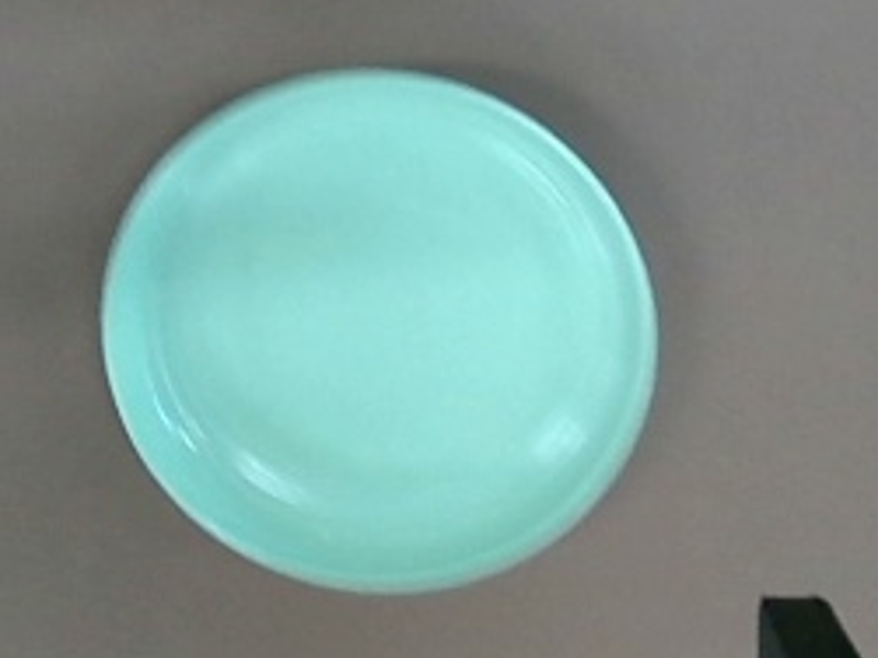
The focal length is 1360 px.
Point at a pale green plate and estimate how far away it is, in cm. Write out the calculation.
Pixel: (383, 320)
Edge pixels: (103, 330), (655, 330)
Apparent size = 655 − 103 = 552 px
Physical size ≈ 19.9 cm
Depth = focal length × physical size ÷ apparent size = 1360 × 19.9 ÷ 552 = 49.0 cm
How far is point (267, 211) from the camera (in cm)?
49.9
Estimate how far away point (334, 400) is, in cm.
51.7
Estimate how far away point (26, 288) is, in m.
0.514
